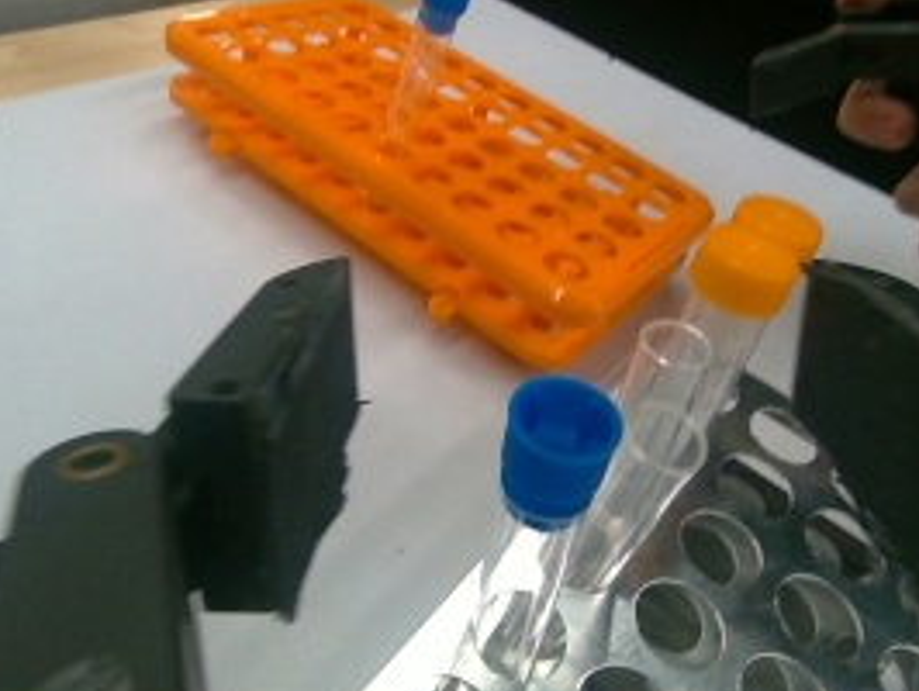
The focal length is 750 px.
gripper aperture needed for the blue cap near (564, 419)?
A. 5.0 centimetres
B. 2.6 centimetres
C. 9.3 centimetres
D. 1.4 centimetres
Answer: D
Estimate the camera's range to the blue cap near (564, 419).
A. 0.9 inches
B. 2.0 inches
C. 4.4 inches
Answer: C
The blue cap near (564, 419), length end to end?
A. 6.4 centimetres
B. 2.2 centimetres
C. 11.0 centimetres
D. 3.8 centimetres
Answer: B
